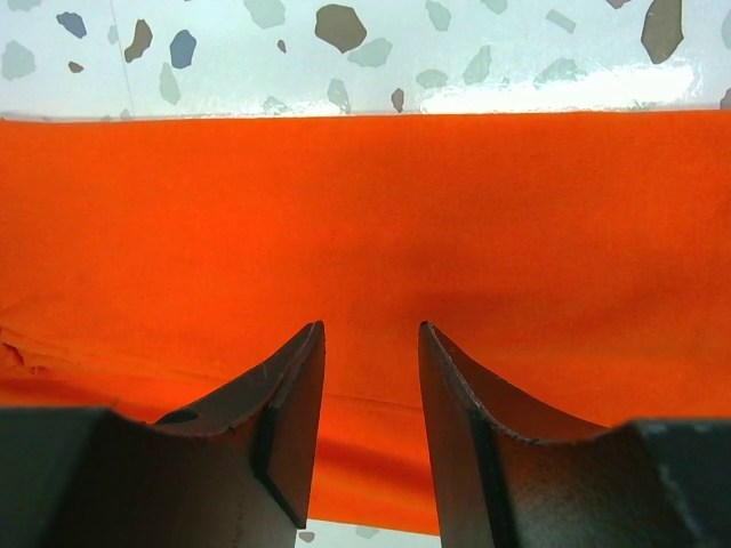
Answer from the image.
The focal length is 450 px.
Question: From the camera, how far is the surface at x=211, y=371? Reply in plain English.
Answer: The depth of the surface at x=211, y=371 is 0.224 m.

Question: camera to the surface at x=150, y=174 distance pls
Reply in plain English.
Answer: The picture puts the surface at x=150, y=174 at a depth of 0.204 m.

Question: Ranking the surface at x=539, y=384 and the surface at x=313, y=521 by distance from the camera, which comes out farther? Reply in plain English.
Answer: Out of the surface at x=539, y=384 and the surface at x=313, y=521, the one further from the camera is the surface at x=313, y=521.

Question: Estimate how far from the lens the surface at x=438, y=198 is. Reply in plain English.
Answer: The estimated depth of the surface at x=438, y=198 from the camera is 0.177 m.

Question: What depth would a depth sensor at the camera report for the surface at x=489, y=333? Reply in plain English.
Answer: From the lens, the surface at x=489, y=333 is about 0.187 m away.

Question: How far is the surface at x=539, y=384 away from the surface at x=150, y=174? Reply in plain English.
Answer: The segment joining the surface at x=539, y=384 and the surface at x=150, y=174 has a length of 0.195 m.

